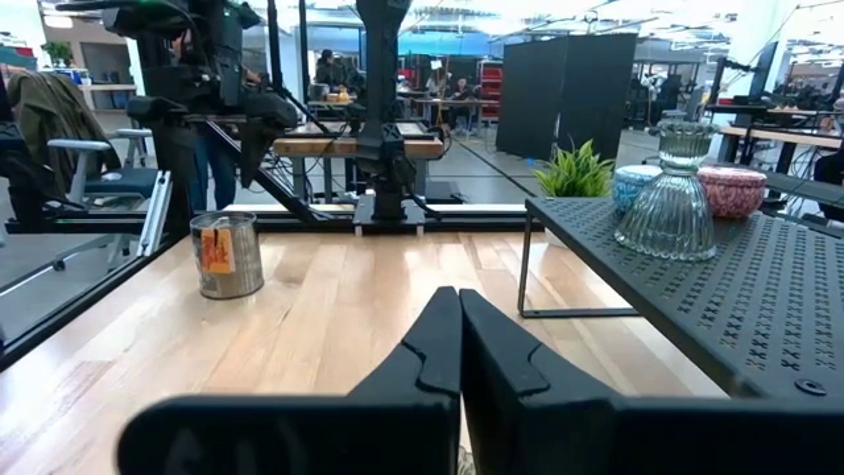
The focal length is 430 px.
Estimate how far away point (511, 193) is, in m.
3.24
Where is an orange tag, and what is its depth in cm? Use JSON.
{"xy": [218, 259], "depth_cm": 50.4}
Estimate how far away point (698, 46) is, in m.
3.99
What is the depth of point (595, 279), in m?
0.59
